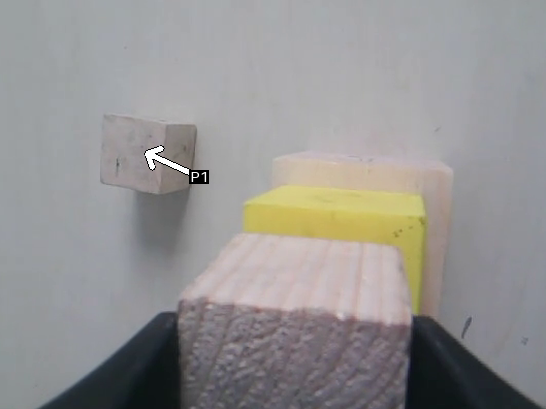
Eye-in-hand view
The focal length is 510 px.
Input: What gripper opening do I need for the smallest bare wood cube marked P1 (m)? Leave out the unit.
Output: 0.053
